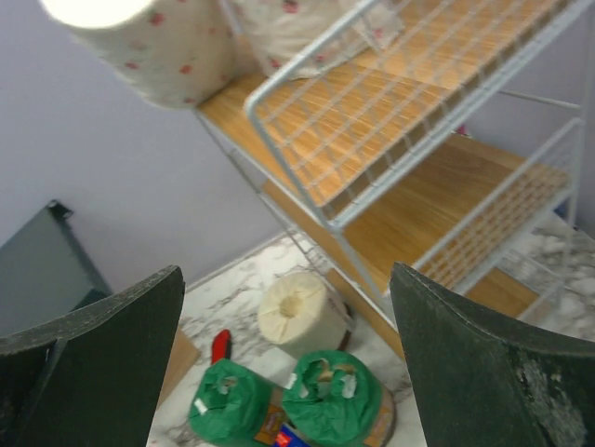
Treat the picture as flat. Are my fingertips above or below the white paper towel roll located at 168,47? In the picture, the fingertips are below the white paper towel roll located at 168,47.
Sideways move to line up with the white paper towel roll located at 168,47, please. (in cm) Estimate: 8.3 centimetres to the left.
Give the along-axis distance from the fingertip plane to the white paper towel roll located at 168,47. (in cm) 17.3 centimetres.
